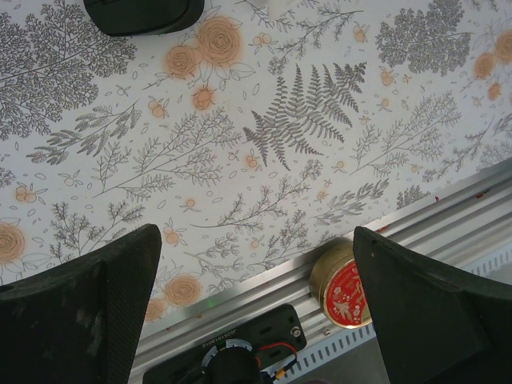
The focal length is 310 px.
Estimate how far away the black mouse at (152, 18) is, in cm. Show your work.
Physical size ≈ 8.9 cm
Edges: (91, 18), (198, 18)
Size in pixels = 198 − 91 = 107 px
Distance from the camera = focal length × physical size / size in pixels = 310 × 8.9 / 107 = 25.8 cm
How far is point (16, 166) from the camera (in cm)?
28.2
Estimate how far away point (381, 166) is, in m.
0.384
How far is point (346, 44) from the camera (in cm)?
33.5
